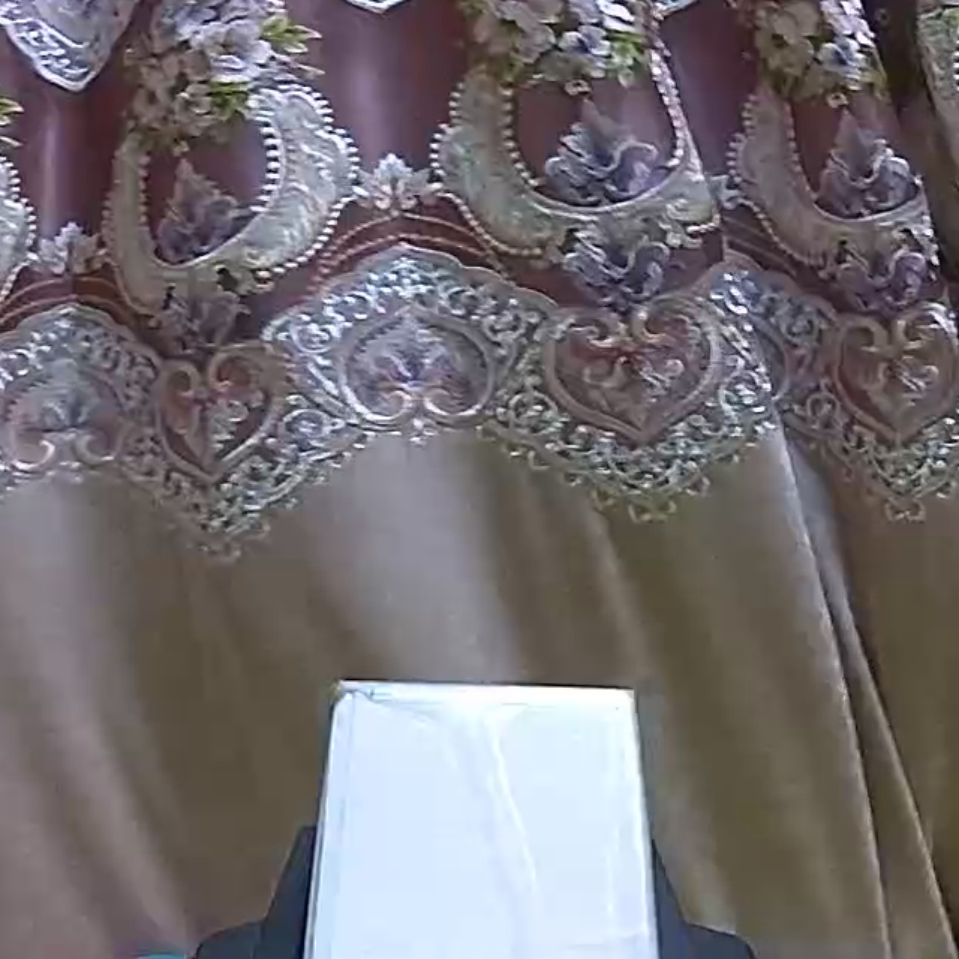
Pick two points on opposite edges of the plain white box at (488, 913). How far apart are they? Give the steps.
Real span ≈ 3.4 cm
Endpoints: (306, 908), (658, 918)
Span in the image = √((658 − 306)² + (918 − 908)²) = 352 px
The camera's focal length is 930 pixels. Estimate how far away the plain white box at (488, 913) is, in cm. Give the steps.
Depth = focal length × real span / span in the image = 930 × 3.4 / 352 = 9.0 cm
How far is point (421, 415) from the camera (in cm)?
65.4
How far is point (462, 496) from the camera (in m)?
0.658
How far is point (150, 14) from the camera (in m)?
0.610
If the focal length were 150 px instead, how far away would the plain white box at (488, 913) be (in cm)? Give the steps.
Depth = focal length × real span / span in the image = 150 × 3.4 / 352 = 1.4 cm
